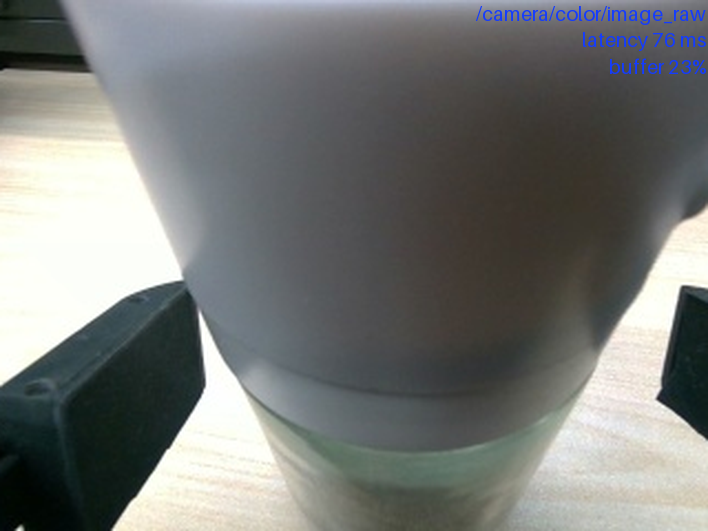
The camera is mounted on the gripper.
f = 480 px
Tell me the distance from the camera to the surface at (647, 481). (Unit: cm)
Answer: The photo places the surface at (647, 481) at a depth of 15.6 cm.
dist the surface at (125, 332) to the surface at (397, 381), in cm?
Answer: The 3D distance between the surface at (125, 332) and the surface at (397, 381) comes to 3.9 cm.
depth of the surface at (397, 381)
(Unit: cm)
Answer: The camera is separated from the surface at (397, 381) by 6.8 cm.
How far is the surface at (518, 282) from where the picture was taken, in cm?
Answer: The camera's distance to the surface at (518, 282) comes out to 5.7 cm.
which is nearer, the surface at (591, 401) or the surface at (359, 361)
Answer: Of the two, the surface at (591, 401) and the surface at (359, 361), the one nearest the camera is the surface at (359, 361).
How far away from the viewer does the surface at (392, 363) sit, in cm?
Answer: The distance from the camera to the surface at (392, 363) is 6.6 cm.
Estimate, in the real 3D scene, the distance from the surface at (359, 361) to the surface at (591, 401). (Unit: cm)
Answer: The straight-line distance between the surface at (359, 361) and the surface at (591, 401) is 14.8 cm.
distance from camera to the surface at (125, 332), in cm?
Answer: As far as I can tell, the surface at (125, 332) is 7.0 cm from the camera.
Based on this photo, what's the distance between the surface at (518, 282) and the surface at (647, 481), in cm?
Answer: The 3D distance between the surface at (518, 282) and the surface at (647, 481) comes to 14.6 cm.
